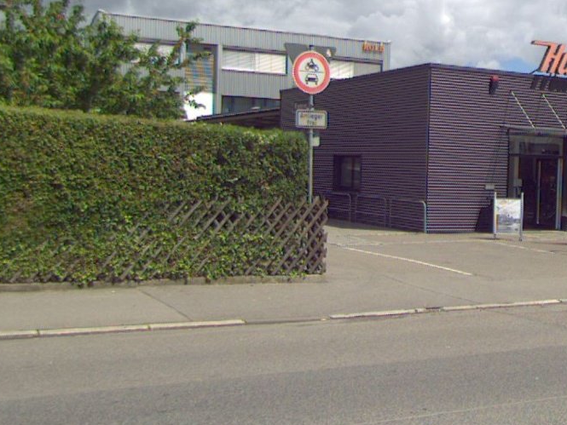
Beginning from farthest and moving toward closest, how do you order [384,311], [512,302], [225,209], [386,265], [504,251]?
[504,251] > [386,265] > [225,209] > [512,302] > [384,311]

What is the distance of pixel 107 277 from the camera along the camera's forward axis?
35.1 feet

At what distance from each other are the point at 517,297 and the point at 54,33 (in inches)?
602

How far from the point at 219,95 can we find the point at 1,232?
5033 centimetres

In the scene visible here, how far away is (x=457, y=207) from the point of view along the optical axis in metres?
22.5

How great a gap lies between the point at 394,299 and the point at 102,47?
11245 millimetres

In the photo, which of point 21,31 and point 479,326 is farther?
point 21,31

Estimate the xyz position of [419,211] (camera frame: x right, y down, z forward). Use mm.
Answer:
(3623, -26, 21897)

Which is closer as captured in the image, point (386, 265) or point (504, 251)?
point (386, 265)

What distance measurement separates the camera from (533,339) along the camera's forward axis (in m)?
7.82

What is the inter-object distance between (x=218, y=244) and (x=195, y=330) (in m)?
3.11

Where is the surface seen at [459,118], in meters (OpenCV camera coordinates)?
(4.80, -2.44, 22.30)

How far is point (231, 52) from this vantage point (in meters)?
59.5

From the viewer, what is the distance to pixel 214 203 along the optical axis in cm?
1123

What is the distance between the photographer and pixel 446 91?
72.5 ft

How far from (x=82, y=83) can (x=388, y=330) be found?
519 inches

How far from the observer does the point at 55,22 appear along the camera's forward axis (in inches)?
901

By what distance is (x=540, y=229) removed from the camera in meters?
21.2

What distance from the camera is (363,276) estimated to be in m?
11.6

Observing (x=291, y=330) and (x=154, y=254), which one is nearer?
(x=291, y=330)

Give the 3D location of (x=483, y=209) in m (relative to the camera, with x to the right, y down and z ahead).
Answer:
(5.51, -0.09, 22.54)

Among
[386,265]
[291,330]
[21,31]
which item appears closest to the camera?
[291,330]

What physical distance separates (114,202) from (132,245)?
565 mm
